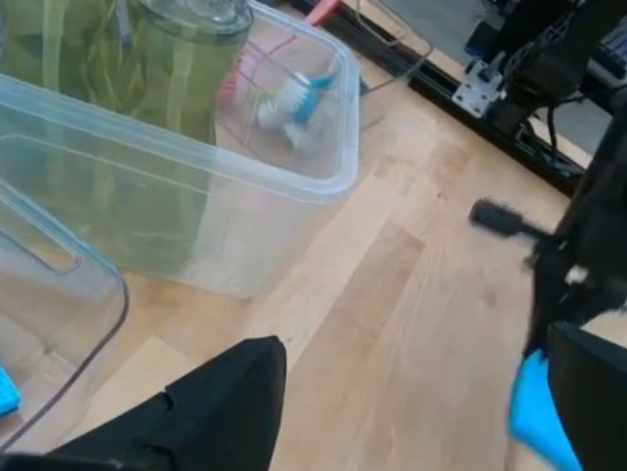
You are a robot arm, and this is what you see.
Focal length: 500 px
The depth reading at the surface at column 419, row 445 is thirty-six centimetres.
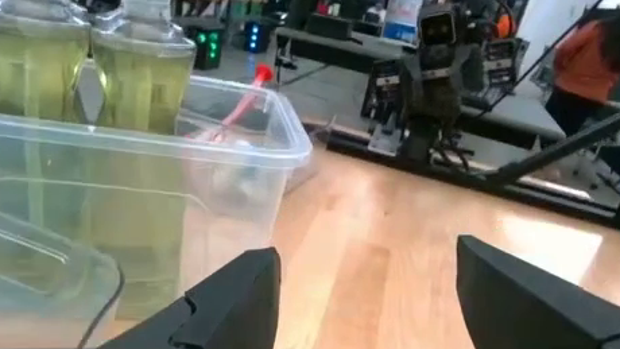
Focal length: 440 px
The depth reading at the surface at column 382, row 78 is sixty centimetres.
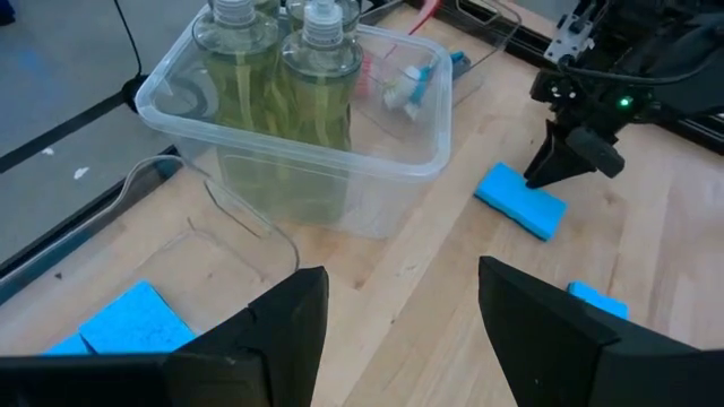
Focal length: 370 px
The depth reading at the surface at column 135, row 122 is one hundred fifty-three centimetres.
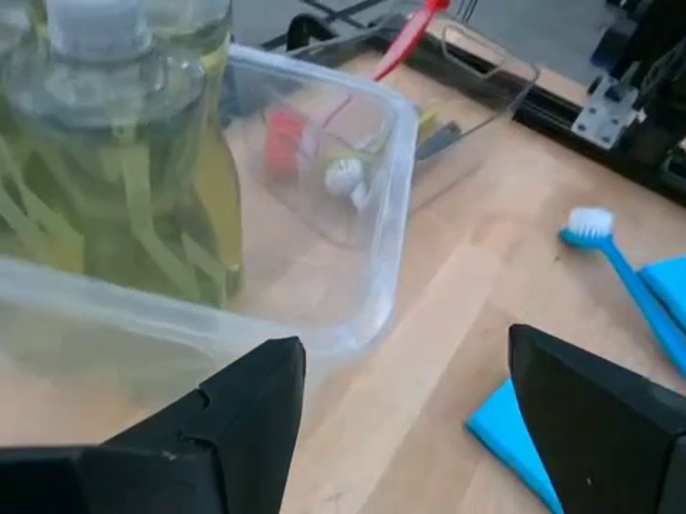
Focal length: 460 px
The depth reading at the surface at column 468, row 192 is forty-six centimetres.
